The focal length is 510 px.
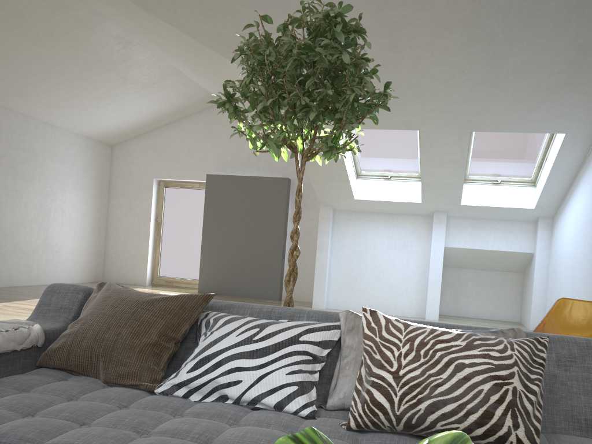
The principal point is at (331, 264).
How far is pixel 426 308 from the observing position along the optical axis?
811 cm

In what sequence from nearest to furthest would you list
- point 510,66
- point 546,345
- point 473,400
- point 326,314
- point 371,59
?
1. point 473,400
2. point 546,345
3. point 326,314
4. point 371,59
5. point 510,66

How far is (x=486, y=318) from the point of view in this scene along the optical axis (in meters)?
8.89

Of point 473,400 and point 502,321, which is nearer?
point 473,400

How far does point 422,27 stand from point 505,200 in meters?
3.60

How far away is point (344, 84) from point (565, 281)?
17.8ft

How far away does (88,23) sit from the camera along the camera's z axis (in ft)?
21.4

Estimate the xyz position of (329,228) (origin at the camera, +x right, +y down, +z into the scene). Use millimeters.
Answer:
(-28, -591, 8440)

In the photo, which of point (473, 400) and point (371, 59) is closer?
point (473, 400)

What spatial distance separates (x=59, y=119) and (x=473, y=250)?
23.9 ft

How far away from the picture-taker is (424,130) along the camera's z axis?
20.4 ft

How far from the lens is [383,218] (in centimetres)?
842

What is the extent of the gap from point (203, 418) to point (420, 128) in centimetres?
533

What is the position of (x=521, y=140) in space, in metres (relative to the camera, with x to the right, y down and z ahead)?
(2.49, -1.62, 6.72)

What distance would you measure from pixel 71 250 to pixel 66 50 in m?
3.91

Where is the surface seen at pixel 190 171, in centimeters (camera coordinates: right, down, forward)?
(-277, -183, 1007)

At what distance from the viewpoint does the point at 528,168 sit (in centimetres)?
729

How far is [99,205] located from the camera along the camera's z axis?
10185 millimetres

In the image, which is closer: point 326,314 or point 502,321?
point 326,314

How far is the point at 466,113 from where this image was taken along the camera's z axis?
19.0ft

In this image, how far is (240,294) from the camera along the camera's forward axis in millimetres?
9516

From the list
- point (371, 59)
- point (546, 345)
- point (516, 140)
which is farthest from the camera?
point (516, 140)

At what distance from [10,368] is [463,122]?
533 cm
